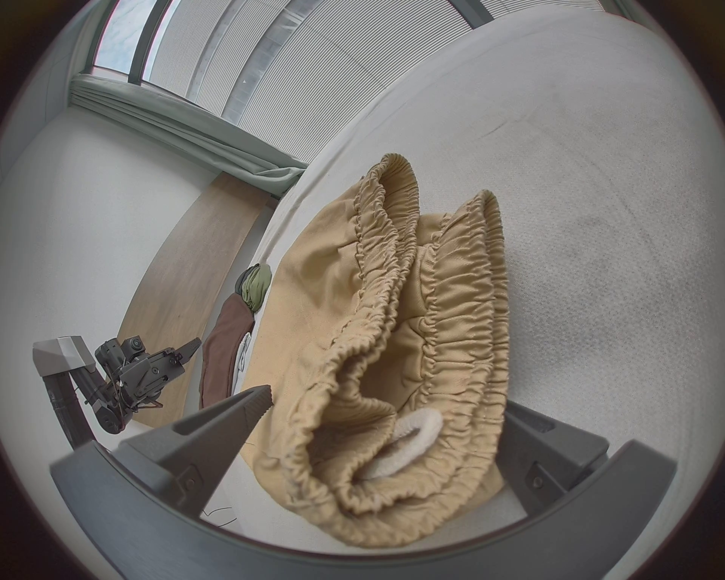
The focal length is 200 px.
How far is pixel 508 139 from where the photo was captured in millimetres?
93

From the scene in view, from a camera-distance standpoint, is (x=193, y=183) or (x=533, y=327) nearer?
(x=533, y=327)

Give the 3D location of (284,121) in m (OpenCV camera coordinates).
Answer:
(-0.437, -0.950, 0.843)

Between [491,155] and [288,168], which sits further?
[288,168]

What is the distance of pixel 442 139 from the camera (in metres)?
0.150

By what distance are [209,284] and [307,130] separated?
3.245 feet

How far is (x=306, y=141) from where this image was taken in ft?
3.137

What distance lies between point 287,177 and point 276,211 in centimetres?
22.1

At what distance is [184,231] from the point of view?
79.4 centimetres

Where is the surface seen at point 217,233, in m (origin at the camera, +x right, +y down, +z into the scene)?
(-0.804, -0.320, 0.919)

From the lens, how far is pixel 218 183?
0.978m

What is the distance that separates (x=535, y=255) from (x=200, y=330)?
1072 millimetres

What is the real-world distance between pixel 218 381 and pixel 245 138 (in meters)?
1.240

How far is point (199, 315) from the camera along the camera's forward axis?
2.468 feet

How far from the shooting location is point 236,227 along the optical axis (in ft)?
3.295

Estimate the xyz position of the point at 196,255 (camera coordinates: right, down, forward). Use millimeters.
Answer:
(-846, -178, 814)

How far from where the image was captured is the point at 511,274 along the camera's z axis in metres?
0.074

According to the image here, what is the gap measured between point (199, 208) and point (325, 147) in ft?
2.652

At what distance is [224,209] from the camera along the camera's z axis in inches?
38.44

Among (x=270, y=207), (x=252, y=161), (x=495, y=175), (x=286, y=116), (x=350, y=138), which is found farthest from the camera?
(x=270, y=207)

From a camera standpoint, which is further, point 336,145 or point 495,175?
point 336,145

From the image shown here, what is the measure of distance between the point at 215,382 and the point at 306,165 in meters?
1.195

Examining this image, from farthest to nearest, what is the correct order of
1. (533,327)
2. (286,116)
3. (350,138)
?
(286,116) > (350,138) > (533,327)
